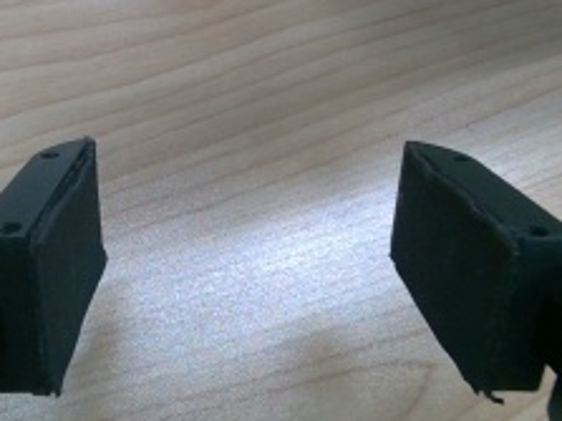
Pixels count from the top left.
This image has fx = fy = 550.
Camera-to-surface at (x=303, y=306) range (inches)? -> around 5.1 inches
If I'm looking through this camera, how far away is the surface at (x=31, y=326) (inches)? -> around 2.8 inches
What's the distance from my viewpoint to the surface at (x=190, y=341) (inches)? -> around 4.8 inches
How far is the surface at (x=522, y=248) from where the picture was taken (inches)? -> around 3.0 inches
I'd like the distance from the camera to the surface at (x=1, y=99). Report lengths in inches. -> around 5.5 inches
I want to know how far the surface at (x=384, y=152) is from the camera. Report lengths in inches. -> around 6.1 inches
